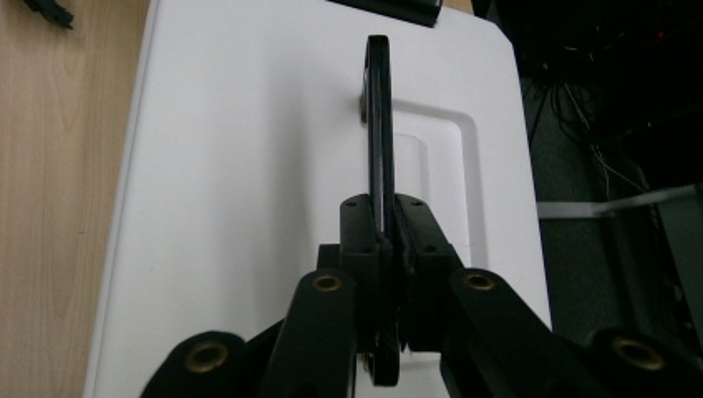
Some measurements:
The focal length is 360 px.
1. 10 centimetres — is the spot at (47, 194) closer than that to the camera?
No.
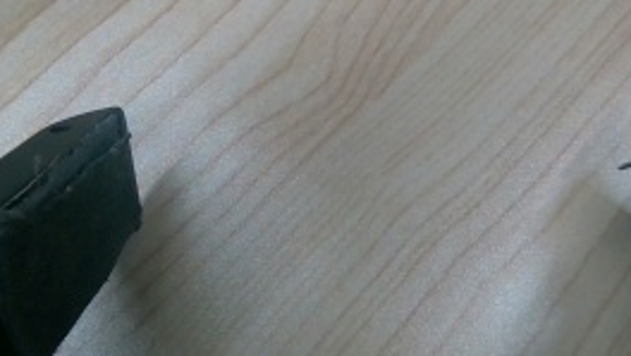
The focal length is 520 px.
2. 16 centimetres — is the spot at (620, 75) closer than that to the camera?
Yes.
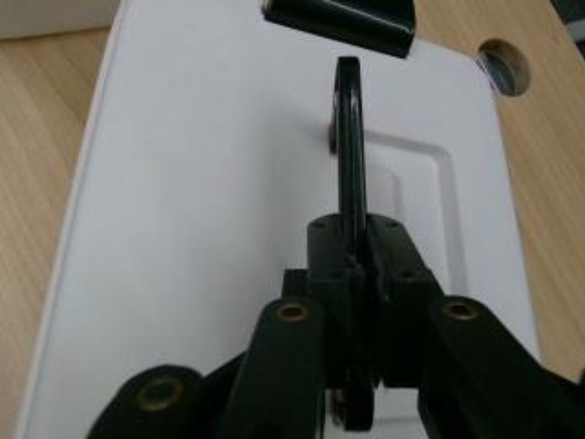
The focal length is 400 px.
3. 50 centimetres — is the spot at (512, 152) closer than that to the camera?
Yes.
